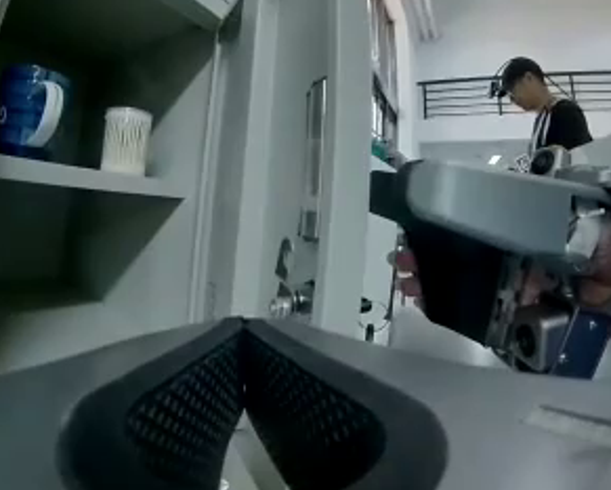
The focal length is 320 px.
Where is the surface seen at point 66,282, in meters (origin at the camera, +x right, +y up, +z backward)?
(-0.469, -0.099, -0.537)

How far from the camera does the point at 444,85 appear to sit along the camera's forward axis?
5.113 m

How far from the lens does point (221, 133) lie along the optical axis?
332 mm

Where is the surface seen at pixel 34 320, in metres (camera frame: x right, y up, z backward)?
(-0.373, -0.130, -0.361)

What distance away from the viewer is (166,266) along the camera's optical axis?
1.328ft

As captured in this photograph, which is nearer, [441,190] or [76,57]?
[441,190]

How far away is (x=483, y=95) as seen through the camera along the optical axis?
15.980 ft

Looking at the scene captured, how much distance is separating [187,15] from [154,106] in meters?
0.156

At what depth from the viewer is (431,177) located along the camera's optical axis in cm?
13.4

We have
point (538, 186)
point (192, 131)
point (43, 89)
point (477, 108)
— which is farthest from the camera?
point (477, 108)

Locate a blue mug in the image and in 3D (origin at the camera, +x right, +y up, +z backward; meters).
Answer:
(26, 108), at (-0.253, 0.113, -0.201)

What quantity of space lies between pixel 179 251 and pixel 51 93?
0.799ft

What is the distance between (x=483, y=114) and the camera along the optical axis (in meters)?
4.969

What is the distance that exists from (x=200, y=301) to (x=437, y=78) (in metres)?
6.107

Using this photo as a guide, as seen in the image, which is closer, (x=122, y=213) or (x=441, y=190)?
(x=441, y=190)

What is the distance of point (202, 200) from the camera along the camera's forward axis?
0.364 metres

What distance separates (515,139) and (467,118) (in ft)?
2.919

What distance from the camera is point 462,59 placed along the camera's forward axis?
482.2cm

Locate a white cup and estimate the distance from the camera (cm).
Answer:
(129,137), 30.8 cm
